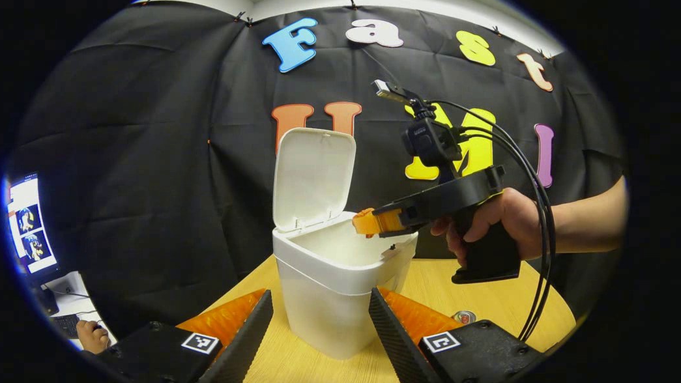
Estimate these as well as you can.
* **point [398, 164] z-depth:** 64 cm
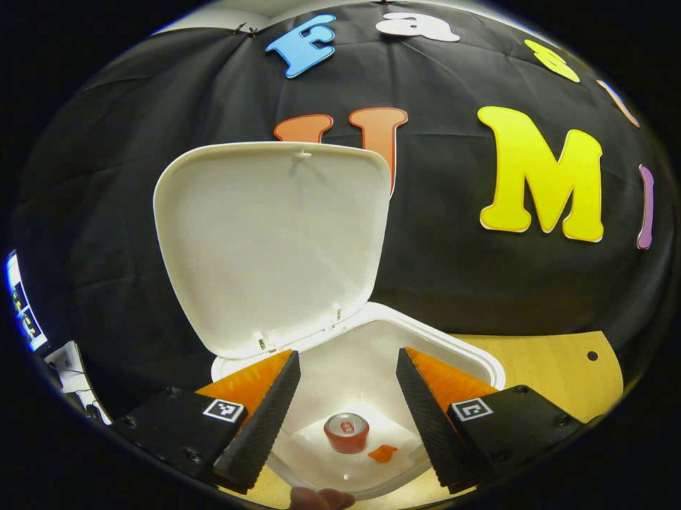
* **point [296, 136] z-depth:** 45 cm
